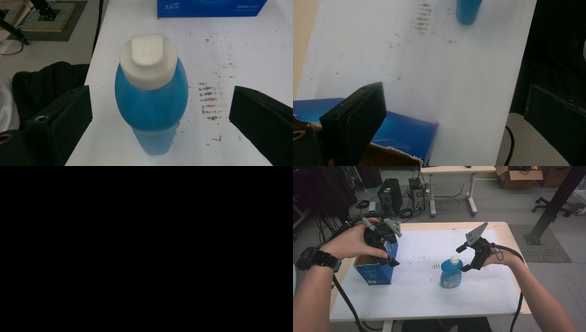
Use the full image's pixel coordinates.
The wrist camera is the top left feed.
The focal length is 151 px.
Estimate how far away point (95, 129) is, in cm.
25.2
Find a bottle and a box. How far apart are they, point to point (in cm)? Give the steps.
Bottle: pixel (152, 100), depth ≈ 8.8 cm
Box: pixel (210, 7), depth ≈ 35.3 cm
Offset in the image plane ≈ 23.9 cm
Depth offset = 35.3 − 8.8 = 26.5 cm
Straight-line distance = √(offset in the image plane² + depth offset²) = √(23.9² + 26.5²) = 35.7 cm
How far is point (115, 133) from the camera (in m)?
0.246
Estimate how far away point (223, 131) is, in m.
0.237
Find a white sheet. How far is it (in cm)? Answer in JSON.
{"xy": [249, 58], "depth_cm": 30.5}
